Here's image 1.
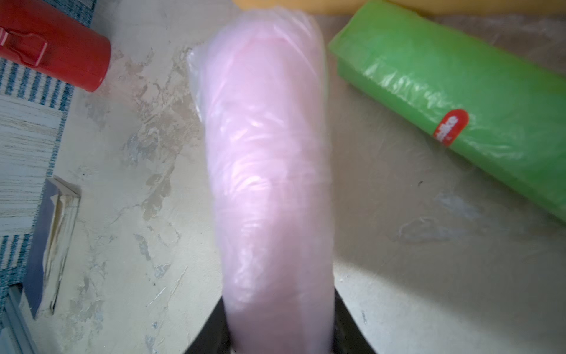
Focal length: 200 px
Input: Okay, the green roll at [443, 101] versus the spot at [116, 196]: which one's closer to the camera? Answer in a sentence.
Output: The green roll at [443, 101] is nearer.
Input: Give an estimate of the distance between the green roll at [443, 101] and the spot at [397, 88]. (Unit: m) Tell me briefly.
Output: 0.022 meters
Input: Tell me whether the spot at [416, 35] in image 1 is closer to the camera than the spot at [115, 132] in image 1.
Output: Yes.
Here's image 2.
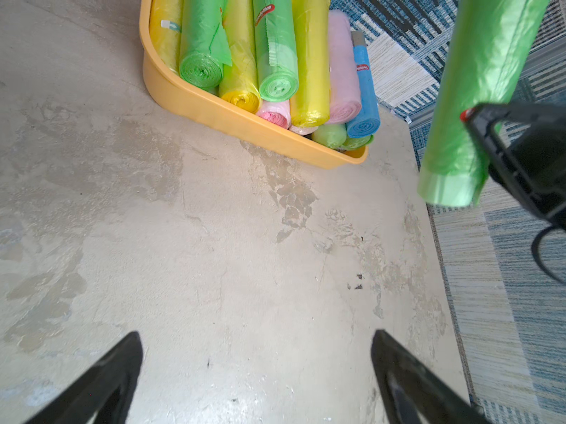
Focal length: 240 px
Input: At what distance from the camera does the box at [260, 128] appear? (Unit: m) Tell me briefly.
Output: 0.269 meters or so.
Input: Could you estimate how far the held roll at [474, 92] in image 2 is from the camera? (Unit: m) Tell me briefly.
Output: Close to 0.179 meters.
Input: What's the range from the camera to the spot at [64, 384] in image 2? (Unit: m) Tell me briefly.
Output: Depth: 0.169 meters.
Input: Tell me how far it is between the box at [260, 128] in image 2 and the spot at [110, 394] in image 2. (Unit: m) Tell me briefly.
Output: Straight line: 0.246 meters.
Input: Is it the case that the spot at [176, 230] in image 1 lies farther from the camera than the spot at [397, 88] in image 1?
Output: Yes.
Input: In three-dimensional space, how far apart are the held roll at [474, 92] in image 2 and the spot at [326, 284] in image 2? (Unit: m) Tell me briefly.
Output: approx 0.276 meters
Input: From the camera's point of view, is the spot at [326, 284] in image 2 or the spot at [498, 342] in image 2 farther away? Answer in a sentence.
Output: The spot at [498, 342] in image 2 sits farther back.
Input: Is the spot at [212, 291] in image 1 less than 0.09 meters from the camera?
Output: No.
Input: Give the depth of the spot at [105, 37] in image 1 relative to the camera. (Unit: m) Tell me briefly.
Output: 0.341 meters.
